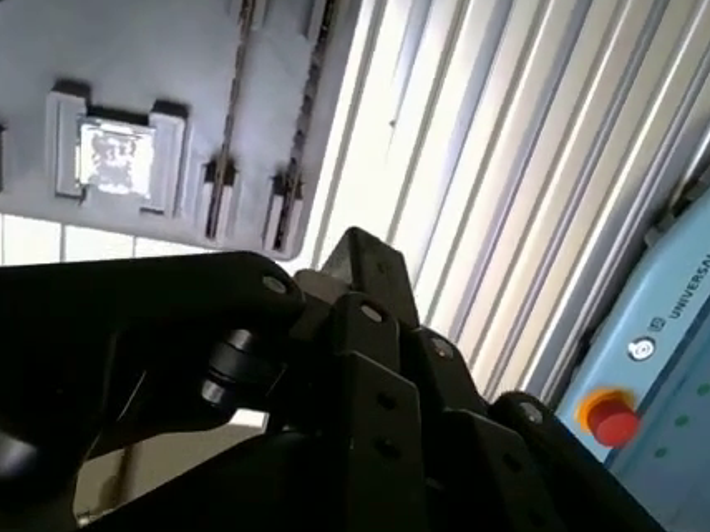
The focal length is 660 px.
**what is distance of the surface at x=675, y=227 to the camera
A. 36.5 centimetres
B. 16.8 centimetres**
A. 36.5 centimetres

**Is the surface at x=554, y=42 set back farther from the camera than the surface at x=370, y=463?
A. No
B. Yes**
B. Yes

**Between the surface at x=413, y=527 and the surface at x=110, y=179, which is at greater depth?
A. the surface at x=413, y=527
B. the surface at x=110, y=179**
B. the surface at x=110, y=179

**What's the z-distance of the surface at x=102, y=143 from the camera?
A. 73.0 centimetres
B. 48.3 centimetres
C. 31.9 centimetres**
C. 31.9 centimetres

**From this vantage point, how far off is the surface at x=25, y=148?
A. 58.2 centimetres
B. 32.6 centimetres**
B. 32.6 centimetres

**If I drew a straight line from the surface at x=413, y=527 to the surface at x=554, y=42, how long would it be?
A. 32.1 centimetres
B. 56.8 centimetres**
A. 32.1 centimetres

